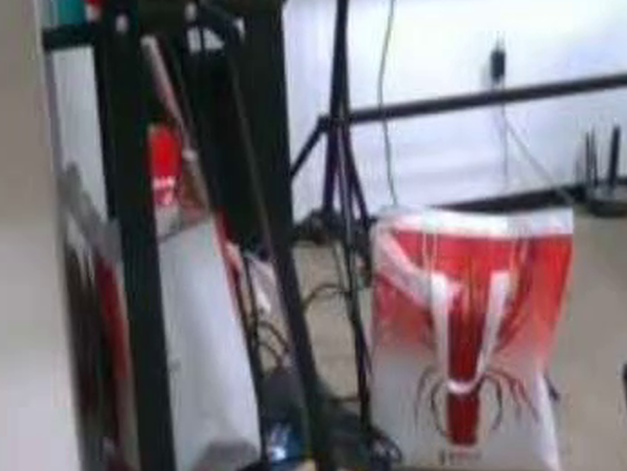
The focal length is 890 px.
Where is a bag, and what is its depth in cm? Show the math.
Position in the image: (468, 287)
Edge pixels: (374, 342), (553, 342)
Apparent size = 553 - 374 = 179 px
Actual size ≈ 26.4 cm
Distance from the camera = focal length · actual size / apparent size = 890 · 26.4 / 179 = 131.3 cm
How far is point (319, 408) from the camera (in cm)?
103.5
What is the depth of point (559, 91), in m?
2.81
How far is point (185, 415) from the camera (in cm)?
109.8
